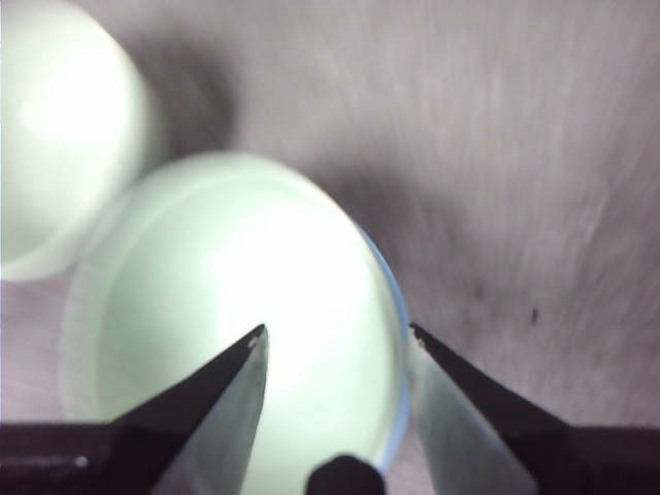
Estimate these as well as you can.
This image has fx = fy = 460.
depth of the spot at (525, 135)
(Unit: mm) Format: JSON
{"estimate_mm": 219}

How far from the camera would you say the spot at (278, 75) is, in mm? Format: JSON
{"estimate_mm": 268}

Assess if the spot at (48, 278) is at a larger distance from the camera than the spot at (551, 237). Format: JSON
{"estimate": true}

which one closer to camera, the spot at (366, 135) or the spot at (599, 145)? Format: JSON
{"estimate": "spot at (599, 145)"}

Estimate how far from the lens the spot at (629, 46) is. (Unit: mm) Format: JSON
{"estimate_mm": 213}

